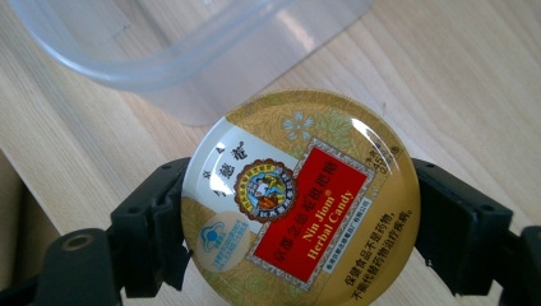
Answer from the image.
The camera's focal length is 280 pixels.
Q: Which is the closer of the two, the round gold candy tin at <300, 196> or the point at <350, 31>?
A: The round gold candy tin at <300, 196>
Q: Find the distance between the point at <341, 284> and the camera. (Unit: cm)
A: About 7.4 centimeters
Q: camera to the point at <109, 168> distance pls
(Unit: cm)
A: About 18.0 centimeters
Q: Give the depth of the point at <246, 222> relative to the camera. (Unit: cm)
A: About 7.3 centimeters
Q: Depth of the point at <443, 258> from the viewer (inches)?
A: About 2.8 inches
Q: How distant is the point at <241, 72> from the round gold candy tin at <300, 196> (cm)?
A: About 13.7 centimeters
